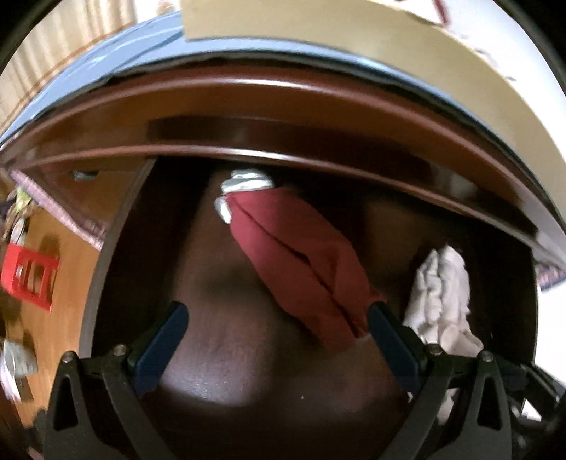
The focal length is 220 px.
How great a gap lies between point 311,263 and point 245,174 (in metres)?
0.080

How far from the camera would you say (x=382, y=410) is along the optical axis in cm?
13.0

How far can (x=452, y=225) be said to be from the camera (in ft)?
0.666

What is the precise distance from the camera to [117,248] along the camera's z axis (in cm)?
10.3

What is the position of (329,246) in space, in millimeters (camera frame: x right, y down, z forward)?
(34, 3, 139)

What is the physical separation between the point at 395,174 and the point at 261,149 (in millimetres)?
64

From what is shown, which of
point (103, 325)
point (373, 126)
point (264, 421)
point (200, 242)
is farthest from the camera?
point (200, 242)

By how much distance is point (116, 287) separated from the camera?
0.348ft

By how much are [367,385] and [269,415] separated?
8.3cm

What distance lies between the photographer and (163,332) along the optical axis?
0.077 metres

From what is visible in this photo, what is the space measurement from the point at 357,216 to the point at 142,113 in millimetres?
190

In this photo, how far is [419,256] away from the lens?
18.6 cm

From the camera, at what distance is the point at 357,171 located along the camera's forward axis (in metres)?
0.094

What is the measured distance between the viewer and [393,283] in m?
0.175

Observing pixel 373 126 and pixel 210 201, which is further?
pixel 210 201

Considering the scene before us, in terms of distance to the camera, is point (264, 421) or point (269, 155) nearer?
point (269, 155)

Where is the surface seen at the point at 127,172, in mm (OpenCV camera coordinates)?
(-158, -74, 180)
